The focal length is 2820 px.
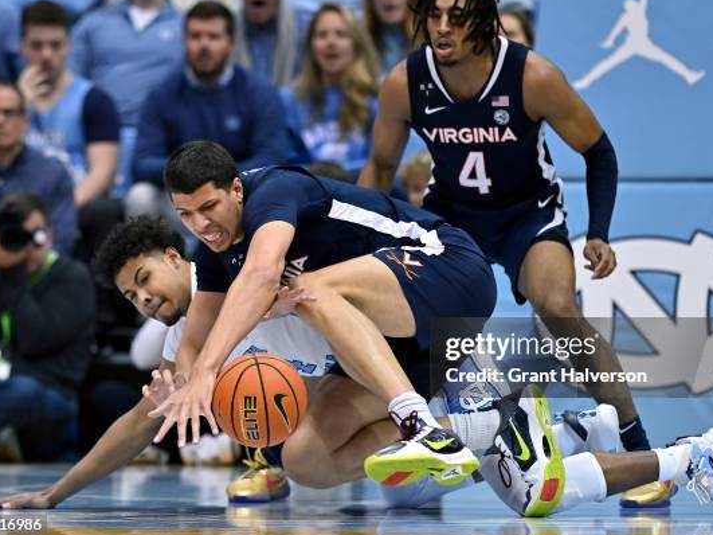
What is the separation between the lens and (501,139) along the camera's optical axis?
12.4 meters

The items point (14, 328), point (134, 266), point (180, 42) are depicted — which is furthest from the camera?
point (180, 42)

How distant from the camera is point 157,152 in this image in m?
19.2

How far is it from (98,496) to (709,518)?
3.40 meters

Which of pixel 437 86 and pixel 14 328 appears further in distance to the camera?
pixel 14 328

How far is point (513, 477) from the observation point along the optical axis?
10.4 metres

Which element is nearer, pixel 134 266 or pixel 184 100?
pixel 134 266

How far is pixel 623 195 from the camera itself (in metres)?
14.9

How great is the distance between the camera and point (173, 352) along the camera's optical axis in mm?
11876

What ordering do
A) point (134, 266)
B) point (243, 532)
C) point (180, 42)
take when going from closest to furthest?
point (243, 532) → point (134, 266) → point (180, 42)

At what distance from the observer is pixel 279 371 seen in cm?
1039

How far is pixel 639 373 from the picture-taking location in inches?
552

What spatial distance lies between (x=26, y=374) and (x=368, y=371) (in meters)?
8.12

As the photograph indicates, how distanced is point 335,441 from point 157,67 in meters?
10.4

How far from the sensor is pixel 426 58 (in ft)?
40.9

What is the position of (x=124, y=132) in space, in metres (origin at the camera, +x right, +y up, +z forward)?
(-1.77, 1.03, 21.41)

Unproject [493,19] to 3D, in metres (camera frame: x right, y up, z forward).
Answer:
(0.59, 1.06, 12.08)

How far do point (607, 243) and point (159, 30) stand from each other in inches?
387

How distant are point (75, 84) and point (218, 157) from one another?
1029 centimetres

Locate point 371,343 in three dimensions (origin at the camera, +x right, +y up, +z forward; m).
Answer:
(0.05, -0.27, 9.88)

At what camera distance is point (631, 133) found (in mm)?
14998

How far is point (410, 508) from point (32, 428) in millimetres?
6238

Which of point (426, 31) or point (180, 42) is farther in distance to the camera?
point (180, 42)
